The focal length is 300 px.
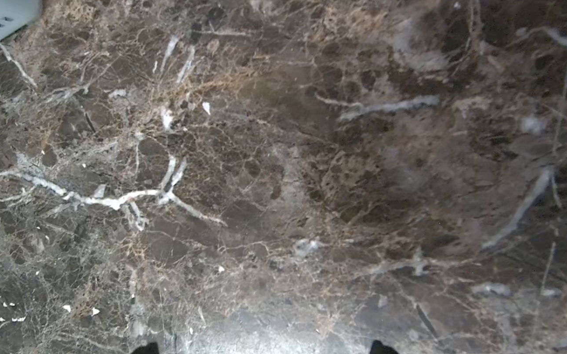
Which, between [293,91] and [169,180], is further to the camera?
[169,180]

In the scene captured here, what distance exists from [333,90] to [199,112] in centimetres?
8.6

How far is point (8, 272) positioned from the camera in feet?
0.80

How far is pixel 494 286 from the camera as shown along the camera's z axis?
0.14 metres

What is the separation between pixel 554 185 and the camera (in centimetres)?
14.0

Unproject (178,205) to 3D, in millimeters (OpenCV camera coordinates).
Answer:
(-72, 18, 194)

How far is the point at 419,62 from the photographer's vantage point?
157 millimetres

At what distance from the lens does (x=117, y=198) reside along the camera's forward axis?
0.21 meters

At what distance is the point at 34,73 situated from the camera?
240mm

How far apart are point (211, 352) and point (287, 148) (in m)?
0.13

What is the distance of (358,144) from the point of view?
16.4cm

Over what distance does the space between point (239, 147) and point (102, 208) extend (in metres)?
0.12

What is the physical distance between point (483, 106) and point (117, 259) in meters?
0.24

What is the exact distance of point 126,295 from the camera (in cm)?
20.4

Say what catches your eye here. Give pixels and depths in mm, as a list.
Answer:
- marble tabletop [297, 148]: 173 mm

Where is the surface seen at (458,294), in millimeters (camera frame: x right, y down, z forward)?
(83, 53, 148)

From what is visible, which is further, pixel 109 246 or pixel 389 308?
pixel 109 246

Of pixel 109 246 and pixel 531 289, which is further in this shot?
pixel 109 246
